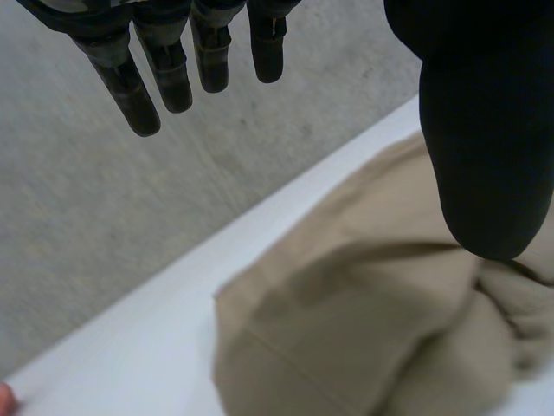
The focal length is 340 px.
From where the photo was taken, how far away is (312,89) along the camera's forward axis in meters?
0.710

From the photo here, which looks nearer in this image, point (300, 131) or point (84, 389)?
point (84, 389)

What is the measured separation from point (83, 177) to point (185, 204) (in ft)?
0.558

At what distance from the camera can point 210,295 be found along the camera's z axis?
395mm

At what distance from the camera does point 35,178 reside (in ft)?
1.722

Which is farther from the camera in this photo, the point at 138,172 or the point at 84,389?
the point at 138,172

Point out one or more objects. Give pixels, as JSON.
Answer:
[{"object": "bunched tan cloth", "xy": [347, 321]}]

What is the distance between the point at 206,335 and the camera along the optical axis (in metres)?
0.316

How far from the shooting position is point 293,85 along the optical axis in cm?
69.2

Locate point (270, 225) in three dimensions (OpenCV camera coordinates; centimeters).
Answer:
(-1.1, 2.2, 51.1)

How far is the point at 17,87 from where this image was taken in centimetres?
50.7

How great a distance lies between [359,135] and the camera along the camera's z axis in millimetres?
757

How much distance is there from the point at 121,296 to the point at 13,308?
6.08 inches

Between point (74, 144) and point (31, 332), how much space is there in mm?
308

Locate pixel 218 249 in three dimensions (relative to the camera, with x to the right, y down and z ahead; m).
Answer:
(-0.095, 0.061, 0.545)

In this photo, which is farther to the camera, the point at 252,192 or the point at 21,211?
the point at 252,192

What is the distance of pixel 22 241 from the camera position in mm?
524

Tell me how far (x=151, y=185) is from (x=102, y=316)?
23.3cm
